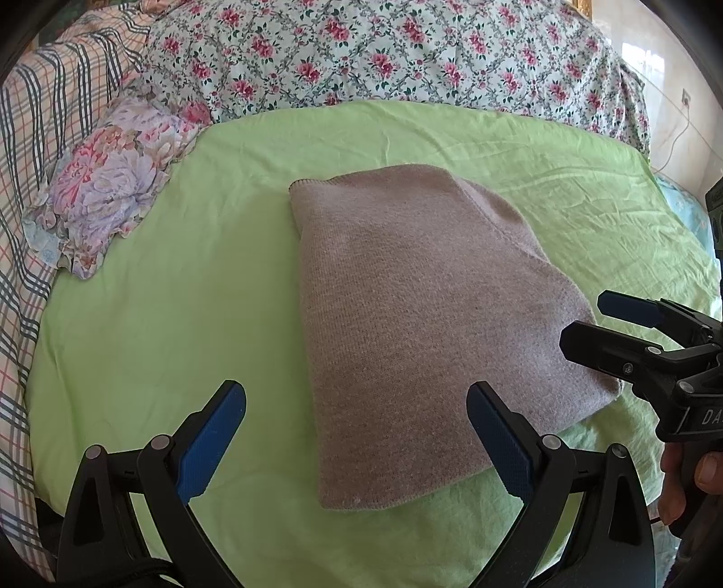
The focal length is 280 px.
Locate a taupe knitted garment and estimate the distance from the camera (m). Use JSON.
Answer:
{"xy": [420, 326], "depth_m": 0.157}

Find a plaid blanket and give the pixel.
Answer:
[41,149]

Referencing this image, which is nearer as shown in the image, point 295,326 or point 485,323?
point 485,323

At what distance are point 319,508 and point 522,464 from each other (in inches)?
5.33

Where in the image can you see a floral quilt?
(384, 50)

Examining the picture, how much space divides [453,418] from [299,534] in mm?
123

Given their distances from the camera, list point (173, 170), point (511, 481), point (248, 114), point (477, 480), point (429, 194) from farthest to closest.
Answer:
point (248, 114), point (173, 170), point (429, 194), point (477, 480), point (511, 481)

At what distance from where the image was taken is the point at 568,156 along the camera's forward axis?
388 millimetres

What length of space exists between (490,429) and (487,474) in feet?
0.316

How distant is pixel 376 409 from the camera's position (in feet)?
0.451

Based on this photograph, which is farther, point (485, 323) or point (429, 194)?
point (429, 194)

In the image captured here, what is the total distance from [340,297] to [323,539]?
0.527ft

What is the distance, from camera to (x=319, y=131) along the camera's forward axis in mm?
419

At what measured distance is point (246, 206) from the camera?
0.340 metres

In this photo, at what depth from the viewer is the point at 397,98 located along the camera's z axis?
44.7 centimetres

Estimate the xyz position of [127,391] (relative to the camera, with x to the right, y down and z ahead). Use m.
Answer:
(-0.214, 0.081, 0.186)

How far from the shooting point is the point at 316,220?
0.233 m

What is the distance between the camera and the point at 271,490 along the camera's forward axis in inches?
5.84

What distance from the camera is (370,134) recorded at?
1.345ft

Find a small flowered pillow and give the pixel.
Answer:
[109, 181]

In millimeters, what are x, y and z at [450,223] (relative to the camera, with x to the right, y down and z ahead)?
(82, -70, 225)

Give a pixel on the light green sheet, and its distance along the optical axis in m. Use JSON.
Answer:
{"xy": [181, 317], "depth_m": 0.237}
